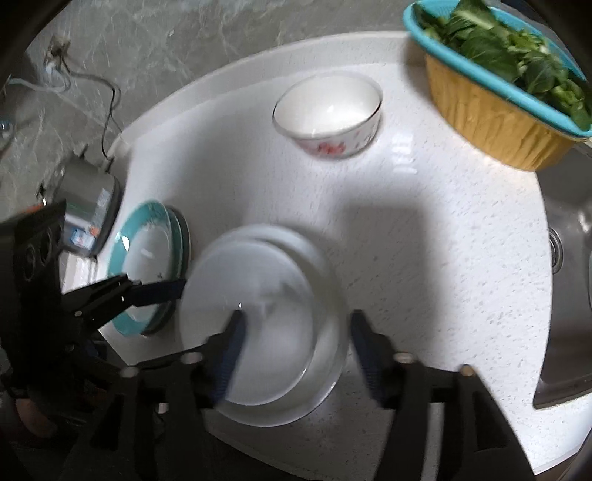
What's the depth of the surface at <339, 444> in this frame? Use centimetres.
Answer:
~16.4 cm
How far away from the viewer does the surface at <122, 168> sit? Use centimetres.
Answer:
~51.3 cm
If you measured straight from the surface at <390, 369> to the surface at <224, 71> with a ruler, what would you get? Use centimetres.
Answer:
~49.2 cm
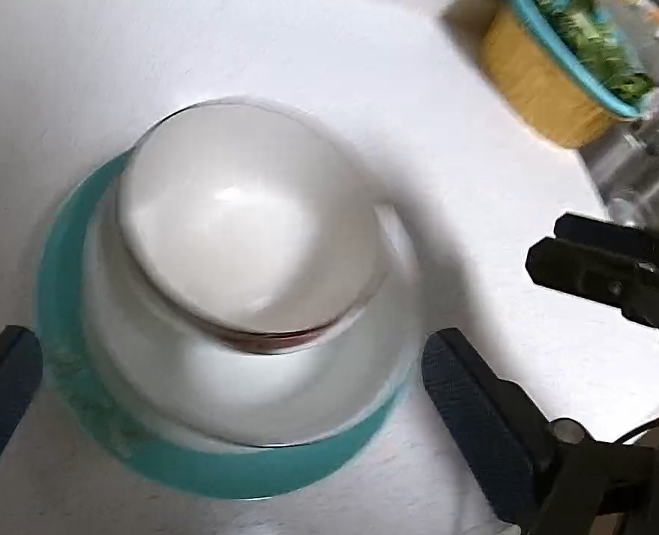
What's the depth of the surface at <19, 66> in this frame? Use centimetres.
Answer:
~29.4 cm
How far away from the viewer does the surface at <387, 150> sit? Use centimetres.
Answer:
~42.5 cm
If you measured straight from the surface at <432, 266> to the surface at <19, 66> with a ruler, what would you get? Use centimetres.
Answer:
~38.8 cm
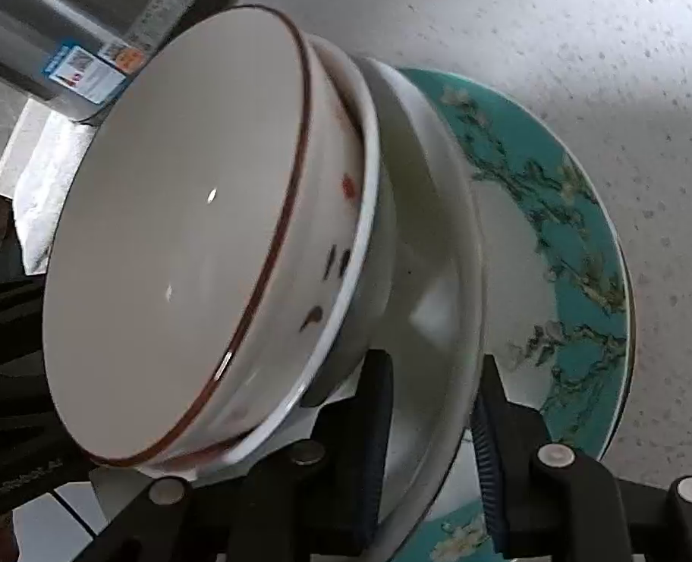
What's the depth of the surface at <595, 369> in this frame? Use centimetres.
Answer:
~11.9 cm
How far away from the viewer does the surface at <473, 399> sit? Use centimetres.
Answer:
~9.5 cm
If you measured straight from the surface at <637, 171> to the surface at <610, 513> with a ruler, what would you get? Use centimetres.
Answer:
~14.5 cm
